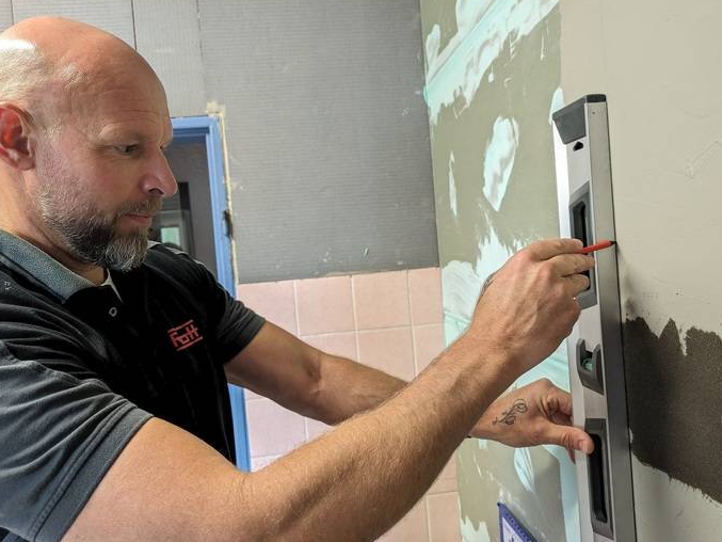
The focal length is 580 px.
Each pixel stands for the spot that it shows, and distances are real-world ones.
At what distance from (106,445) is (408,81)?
1643 millimetres

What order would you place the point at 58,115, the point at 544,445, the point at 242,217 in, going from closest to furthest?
the point at 58,115, the point at 544,445, the point at 242,217

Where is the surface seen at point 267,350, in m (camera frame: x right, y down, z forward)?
(-0.20, 0.17, 1.21)

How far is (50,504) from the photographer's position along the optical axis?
0.62 meters

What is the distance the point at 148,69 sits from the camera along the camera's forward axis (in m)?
0.95

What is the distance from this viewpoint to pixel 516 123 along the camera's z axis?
1160 mm

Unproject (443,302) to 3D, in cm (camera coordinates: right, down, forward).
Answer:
(28, 11, 199)

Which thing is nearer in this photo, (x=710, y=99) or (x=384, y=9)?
(x=710, y=99)

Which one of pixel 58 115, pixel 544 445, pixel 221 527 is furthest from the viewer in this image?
pixel 544 445

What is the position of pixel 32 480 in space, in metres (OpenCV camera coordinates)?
(-0.36, 0.23, 0.62)

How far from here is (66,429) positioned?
634 mm

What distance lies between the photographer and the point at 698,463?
27.0 inches

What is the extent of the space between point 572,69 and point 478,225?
62cm

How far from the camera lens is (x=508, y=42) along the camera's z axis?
1164 millimetres

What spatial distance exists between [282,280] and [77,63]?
1157 millimetres

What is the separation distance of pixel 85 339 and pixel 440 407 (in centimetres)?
52

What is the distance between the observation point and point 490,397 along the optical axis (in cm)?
70

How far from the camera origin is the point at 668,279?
0.71 metres

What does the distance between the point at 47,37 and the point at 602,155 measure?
844mm

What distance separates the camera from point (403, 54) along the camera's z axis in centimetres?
197

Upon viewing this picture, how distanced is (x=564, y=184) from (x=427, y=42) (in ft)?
3.92

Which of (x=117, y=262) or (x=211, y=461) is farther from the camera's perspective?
(x=117, y=262)

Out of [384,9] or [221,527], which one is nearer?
[221,527]
